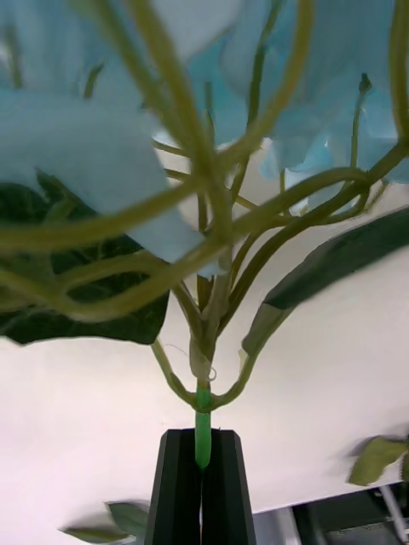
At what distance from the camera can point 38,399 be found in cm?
28.8

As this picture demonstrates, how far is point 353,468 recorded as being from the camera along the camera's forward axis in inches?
12.96

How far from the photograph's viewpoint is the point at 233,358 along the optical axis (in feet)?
0.934

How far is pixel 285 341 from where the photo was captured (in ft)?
0.929

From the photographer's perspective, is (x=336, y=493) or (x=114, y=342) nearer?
(x=114, y=342)

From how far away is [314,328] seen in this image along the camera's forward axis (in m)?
0.280

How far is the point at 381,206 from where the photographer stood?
0.245m

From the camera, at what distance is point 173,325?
0.884 feet

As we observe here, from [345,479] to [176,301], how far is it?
11.13 inches

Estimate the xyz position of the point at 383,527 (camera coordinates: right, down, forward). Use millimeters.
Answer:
(267, 376, 488)

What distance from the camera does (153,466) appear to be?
32.8 centimetres

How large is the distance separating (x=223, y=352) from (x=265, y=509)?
0.218 metres

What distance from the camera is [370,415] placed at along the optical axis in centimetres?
32.3

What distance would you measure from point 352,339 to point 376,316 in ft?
0.091

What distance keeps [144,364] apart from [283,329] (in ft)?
0.393

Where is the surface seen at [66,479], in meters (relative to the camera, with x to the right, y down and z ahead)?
(-0.134, 0.205, 0.327)

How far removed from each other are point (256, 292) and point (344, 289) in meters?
0.072

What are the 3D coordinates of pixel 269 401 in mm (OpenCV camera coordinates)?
(62, 119, 307)

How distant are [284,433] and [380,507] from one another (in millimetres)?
365
